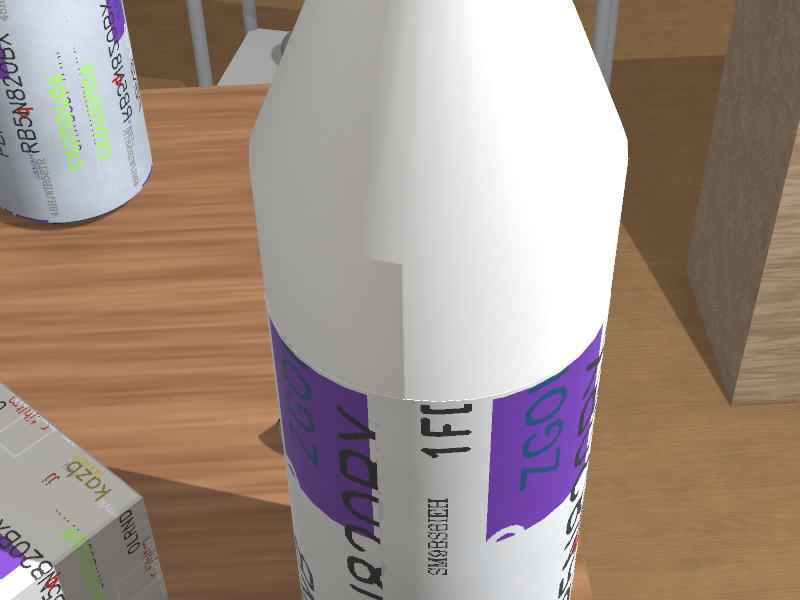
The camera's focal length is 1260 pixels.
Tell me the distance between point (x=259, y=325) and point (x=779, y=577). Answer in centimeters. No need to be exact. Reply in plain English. 114 cm
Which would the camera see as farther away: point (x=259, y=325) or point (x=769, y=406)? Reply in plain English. Point (x=769, y=406) is the farther one.
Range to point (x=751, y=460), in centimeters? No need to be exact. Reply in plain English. 159 cm, roughly.
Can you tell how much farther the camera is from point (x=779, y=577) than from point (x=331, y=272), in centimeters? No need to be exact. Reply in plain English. Roughly 123 cm.
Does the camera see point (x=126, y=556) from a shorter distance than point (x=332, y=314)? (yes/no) No.
